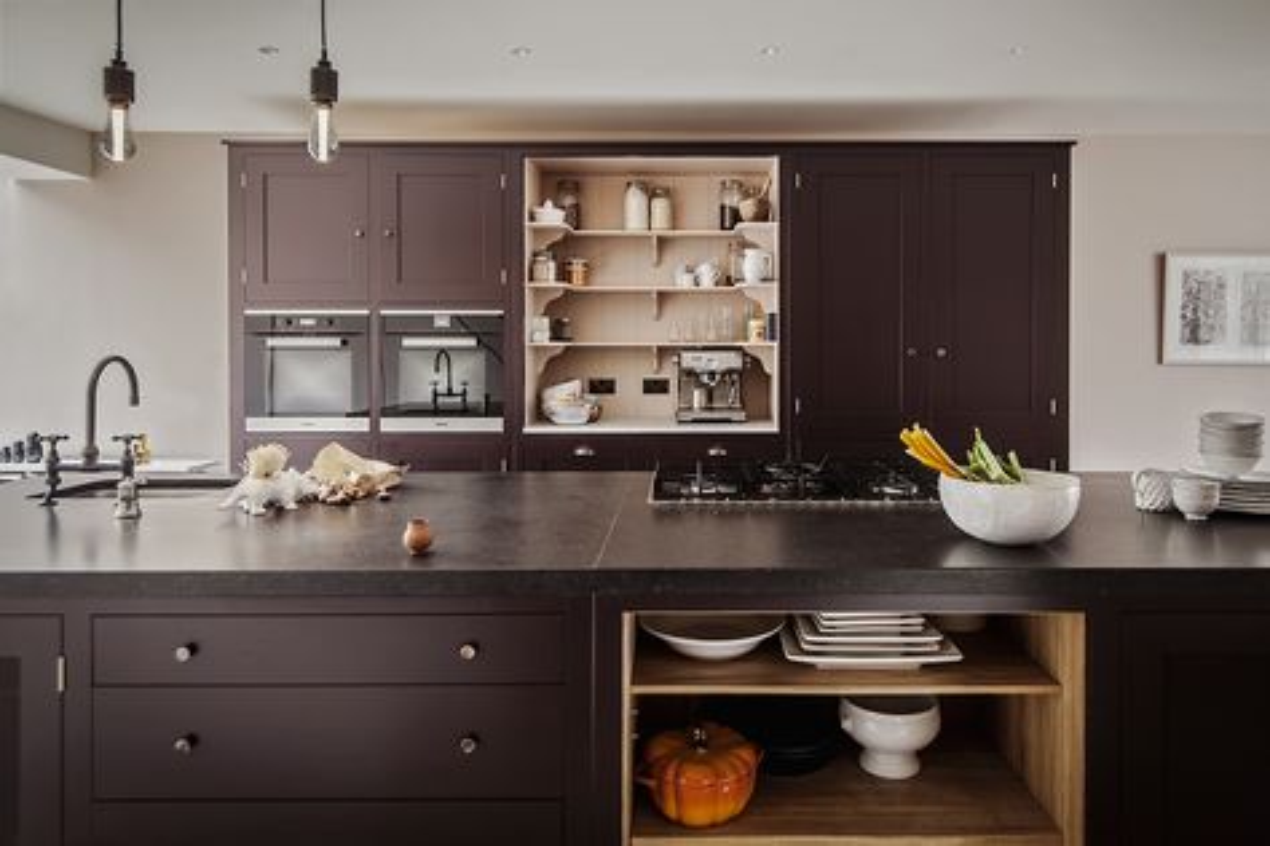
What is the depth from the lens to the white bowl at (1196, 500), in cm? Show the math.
Opposite edges: (1171, 494), (1221, 494)
Actual span across the view ≈ 9.8 cm
Apparent span = 1221 - 1171 = 50 px
Focal length ≈ 910 px
Distance from the camera = focal length × actual span / apparent span = 910 × 9.8 / 50 = 178.4 cm
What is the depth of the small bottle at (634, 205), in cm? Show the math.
Opposite edges: (636, 181), (636, 231)
Actual span across the view ≈ 24.9 cm
Apparent span = 231 - 181 = 50 px
Distance from the camera = focal length × actual span / apparent span = 910 × 24.9 / 50 = 453.2 cm
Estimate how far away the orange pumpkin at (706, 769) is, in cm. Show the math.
Opposite edges: (637, 774), (758, 774)
Actual span across the view ≈ 21.1 cm
Apparent span = 758 - 637 = 121 px
Distance from the camera = focal length × actual span / apparent span = 910 × 21.1 / 121 = 158.7 cm
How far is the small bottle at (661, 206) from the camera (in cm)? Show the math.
Opposite edges: (661, 187), (663, 230)
Actual span across the view ≈ 21.9 cm
Apparent span = √((663 - 661)² + (230 - 187)²) = 43 px
Distance from the camera = focal length × actual span / apparent span = 910 × 21.9 / 43 = 463.5 cm
